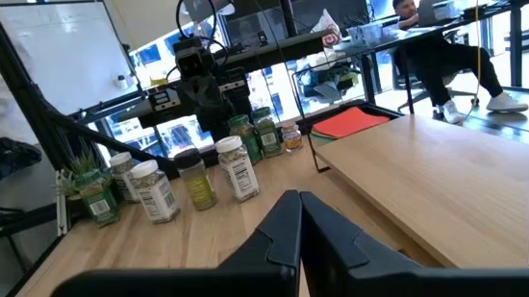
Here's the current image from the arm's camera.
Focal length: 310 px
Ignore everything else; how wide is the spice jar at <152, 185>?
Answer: 52 mm
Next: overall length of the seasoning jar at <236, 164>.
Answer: 111 mm
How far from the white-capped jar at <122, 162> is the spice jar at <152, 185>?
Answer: 172 mm
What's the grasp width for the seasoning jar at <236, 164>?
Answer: 47 mm
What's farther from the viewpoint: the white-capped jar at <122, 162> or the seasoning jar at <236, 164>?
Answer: The white-capped jar
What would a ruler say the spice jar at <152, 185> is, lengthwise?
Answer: 109 mm
